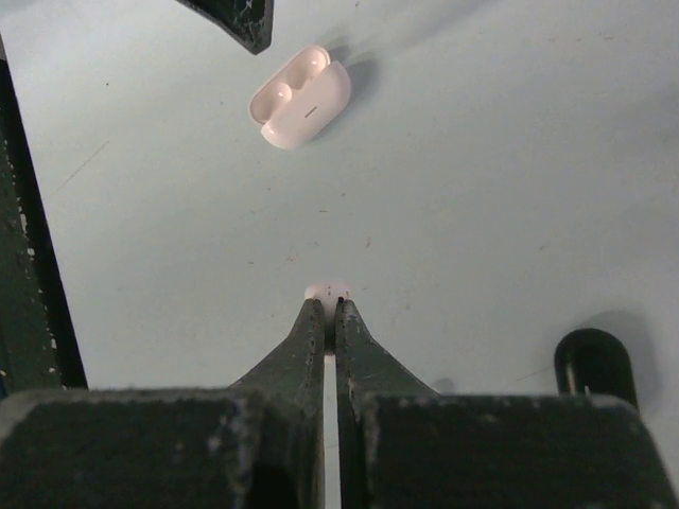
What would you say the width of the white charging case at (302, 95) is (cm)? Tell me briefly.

Somewhere near 6.7 centimeters.

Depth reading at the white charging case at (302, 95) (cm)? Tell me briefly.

29.1 centimeters, roughly.

